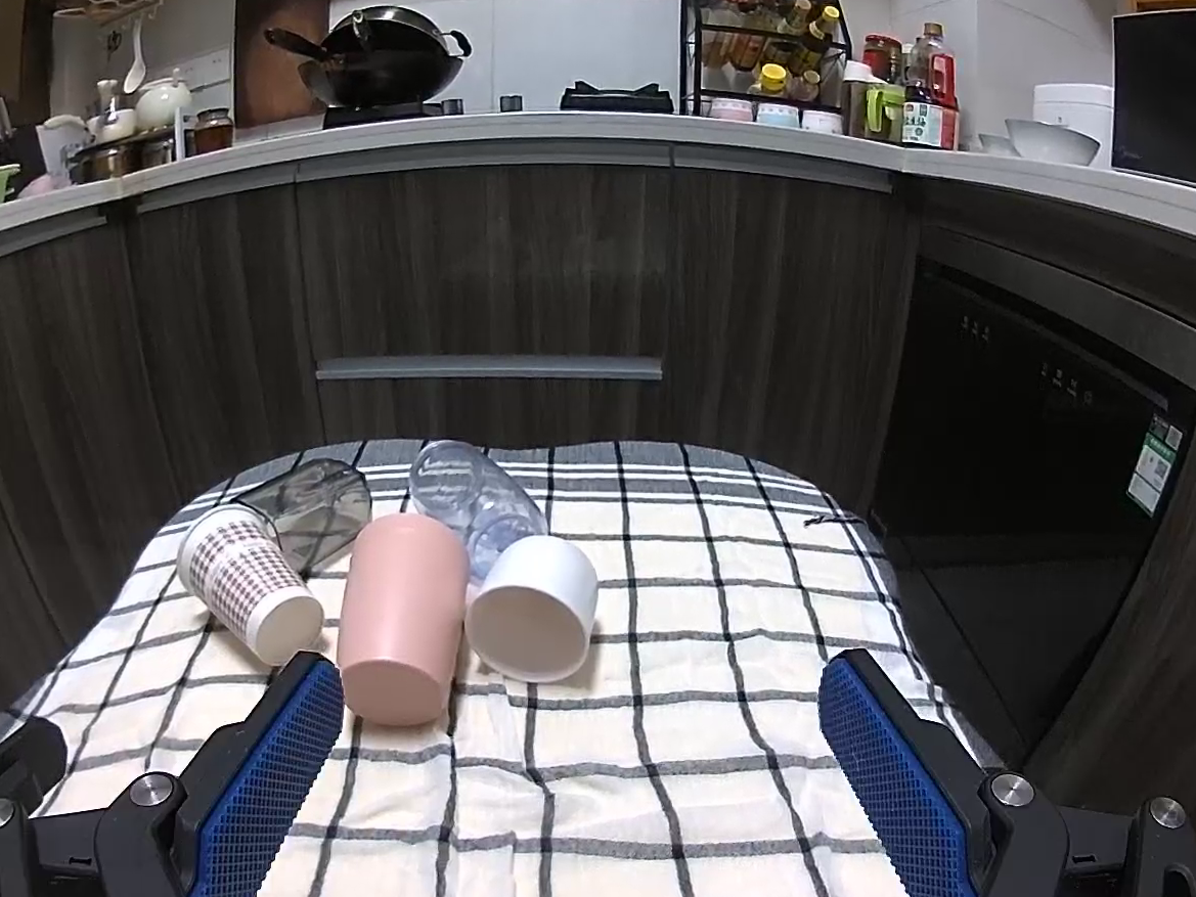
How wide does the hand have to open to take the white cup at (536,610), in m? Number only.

0.065

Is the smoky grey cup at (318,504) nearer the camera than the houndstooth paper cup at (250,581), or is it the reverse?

houndstooth paper cup

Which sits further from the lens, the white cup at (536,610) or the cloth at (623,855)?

white cup

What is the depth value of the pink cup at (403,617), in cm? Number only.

30.3

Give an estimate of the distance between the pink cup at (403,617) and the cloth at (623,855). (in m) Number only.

0.157

